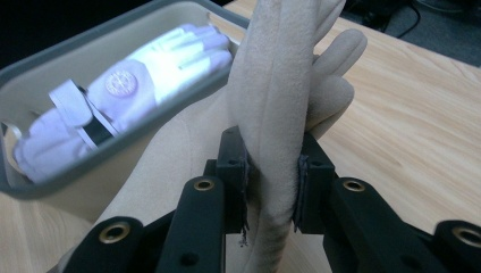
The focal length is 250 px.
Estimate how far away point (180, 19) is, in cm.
35.3
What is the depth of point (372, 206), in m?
0.061
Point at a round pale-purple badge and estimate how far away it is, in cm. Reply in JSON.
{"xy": [120, 82], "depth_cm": 25.1}
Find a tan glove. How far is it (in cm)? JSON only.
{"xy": [287, 83], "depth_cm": 8.1}
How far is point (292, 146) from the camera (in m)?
0.085
